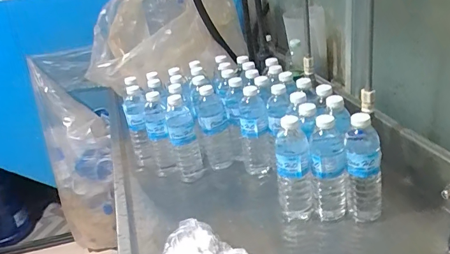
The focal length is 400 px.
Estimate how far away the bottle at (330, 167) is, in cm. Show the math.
Endpoints: (323, 114), (334, 221)
Actual span ~ 19.7 cm
Span in the image = sqrt((334 - 323)**2 + (221 - 114)**2) = 108 px
Depth = focal length * actual span / span in the image = 400 * 19.7 / 108 = 73.0 cm
